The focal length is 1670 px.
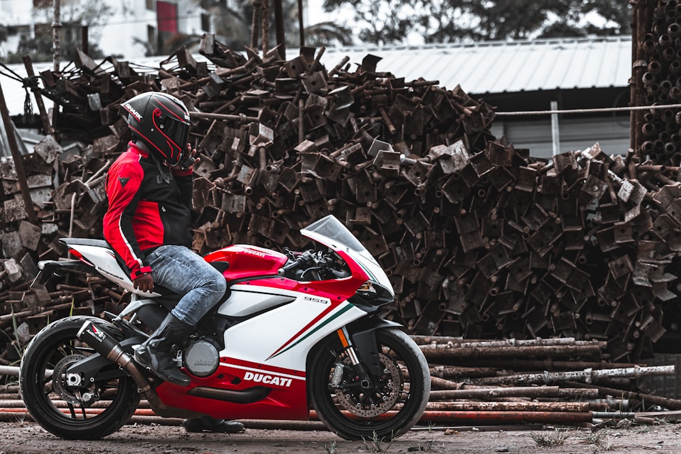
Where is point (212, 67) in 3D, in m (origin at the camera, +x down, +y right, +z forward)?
(-2.10, -1.68, 21.84)

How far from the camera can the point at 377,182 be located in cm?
1516

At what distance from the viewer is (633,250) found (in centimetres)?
1505

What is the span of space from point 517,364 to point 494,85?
61.7 feet

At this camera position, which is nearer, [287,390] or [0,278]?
[287,390]

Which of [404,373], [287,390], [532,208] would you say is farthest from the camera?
[532,208]

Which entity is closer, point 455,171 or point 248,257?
point 248,257

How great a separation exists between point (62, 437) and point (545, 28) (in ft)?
206

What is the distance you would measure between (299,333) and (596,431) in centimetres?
264

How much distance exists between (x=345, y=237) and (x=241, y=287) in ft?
2.39

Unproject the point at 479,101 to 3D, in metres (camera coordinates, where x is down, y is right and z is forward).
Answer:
(-1.27, 1.42, 16.94)

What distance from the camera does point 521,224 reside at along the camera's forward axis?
15.1m

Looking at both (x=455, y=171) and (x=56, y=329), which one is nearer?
(x=56, y=329)

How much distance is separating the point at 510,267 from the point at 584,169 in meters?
1.11

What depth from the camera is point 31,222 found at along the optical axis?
16.5 m

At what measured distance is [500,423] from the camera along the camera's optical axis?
11.8 m

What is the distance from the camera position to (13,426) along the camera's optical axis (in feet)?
38.9

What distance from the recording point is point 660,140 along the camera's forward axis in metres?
17.5

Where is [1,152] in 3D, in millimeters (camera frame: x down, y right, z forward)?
(-918, -4159, 20422)

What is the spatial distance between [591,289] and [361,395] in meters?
5.12

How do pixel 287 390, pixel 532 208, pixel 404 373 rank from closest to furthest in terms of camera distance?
pixel 287 390, pixel 404 373, pixel 532 208

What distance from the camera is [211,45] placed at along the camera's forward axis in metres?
19.1

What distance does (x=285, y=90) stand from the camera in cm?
1733
